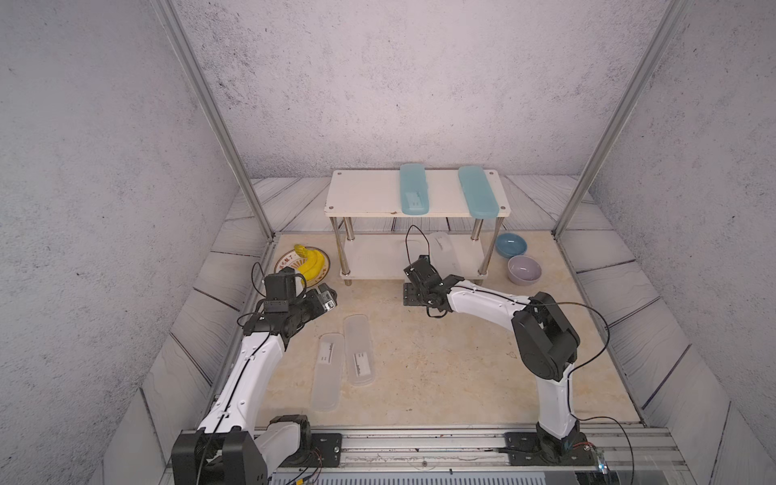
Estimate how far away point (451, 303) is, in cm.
67.6
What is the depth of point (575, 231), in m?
1.18
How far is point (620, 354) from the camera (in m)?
0.94
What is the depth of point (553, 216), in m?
1.22
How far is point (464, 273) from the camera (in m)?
1.03
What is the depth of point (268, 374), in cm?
51.6
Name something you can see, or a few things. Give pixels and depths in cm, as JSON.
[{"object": "aluminium base rail", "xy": [633, 455], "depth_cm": 72.1}, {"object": "decorated round plate", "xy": [289, 258], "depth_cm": 114.5}, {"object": "lilac ceramic bowl", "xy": [522, 270], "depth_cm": 108.1}, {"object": "blue ceramic bowl", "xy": [509, 245], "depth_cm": 116.9}, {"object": "yellow toy banana bunch", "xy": [312, 264], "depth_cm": 106.5}, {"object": "white two-tier shelf", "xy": [373, 239], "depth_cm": 112.7}]
